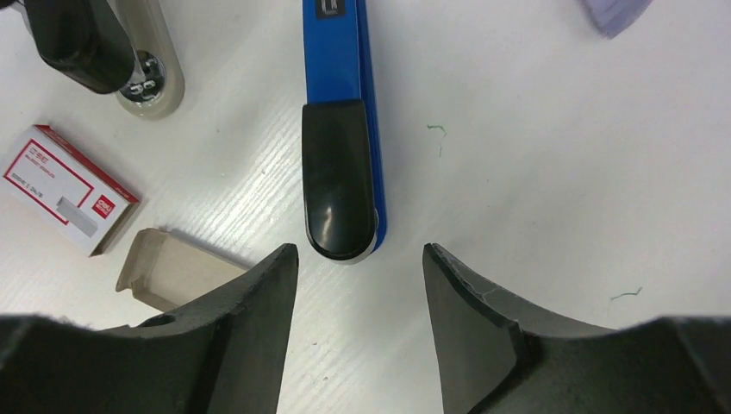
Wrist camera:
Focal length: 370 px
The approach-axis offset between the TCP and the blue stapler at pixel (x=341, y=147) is 3 centimeters.
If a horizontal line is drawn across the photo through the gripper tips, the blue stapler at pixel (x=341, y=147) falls above it.
